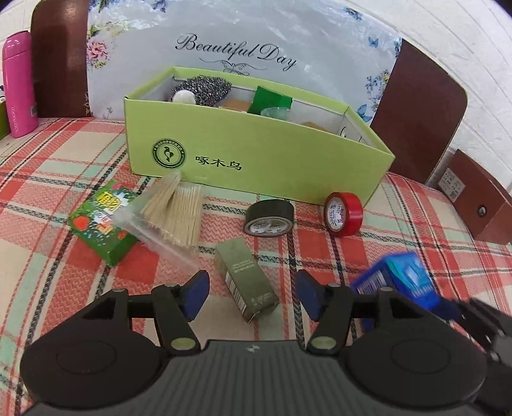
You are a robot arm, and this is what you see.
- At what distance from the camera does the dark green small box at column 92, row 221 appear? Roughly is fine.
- 0.16 meters.
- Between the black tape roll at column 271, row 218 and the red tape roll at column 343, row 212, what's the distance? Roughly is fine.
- 0.08 meters.
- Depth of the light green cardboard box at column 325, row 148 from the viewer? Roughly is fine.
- 0.21 meters.
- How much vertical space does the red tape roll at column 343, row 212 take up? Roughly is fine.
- 0.04 meters.
